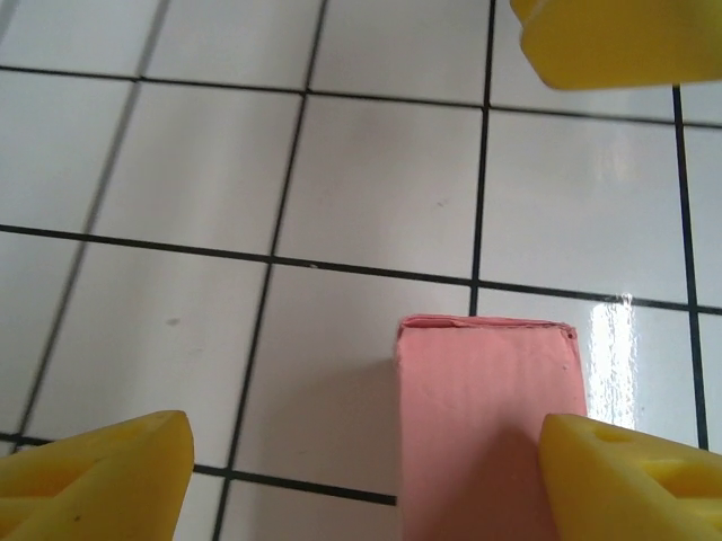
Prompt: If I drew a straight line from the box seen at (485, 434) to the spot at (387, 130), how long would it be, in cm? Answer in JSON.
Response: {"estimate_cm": 18.3}

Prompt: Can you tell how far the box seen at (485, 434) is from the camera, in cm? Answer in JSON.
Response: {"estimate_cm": 9.6}

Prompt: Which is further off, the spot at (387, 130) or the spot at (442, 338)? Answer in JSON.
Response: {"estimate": "spot at (387, 130)"}

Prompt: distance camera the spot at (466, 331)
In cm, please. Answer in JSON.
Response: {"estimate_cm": 10.3}

